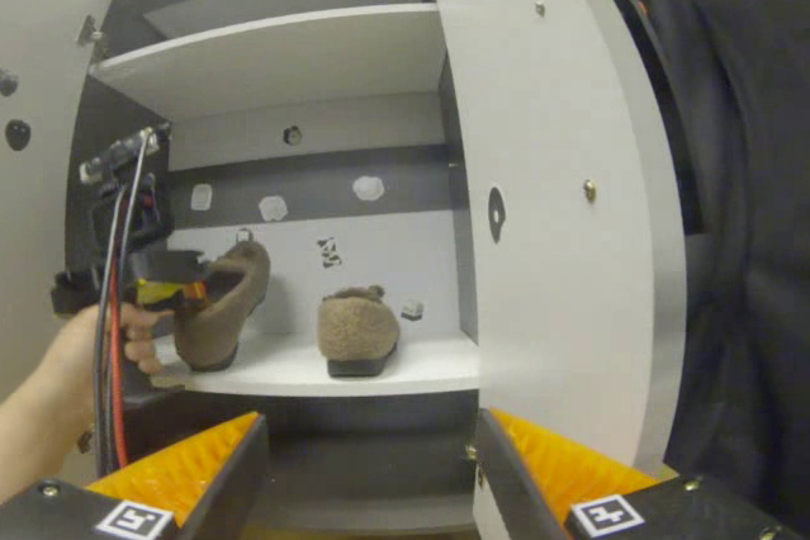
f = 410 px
The real-world width of the brown fuzzy shoe at pixel column 359, row 331 is close to 82 millimeters.
In this image, the depth of the brown fuzzy shoe at pixel column 359, row 331 is roughly 384 millimeters.
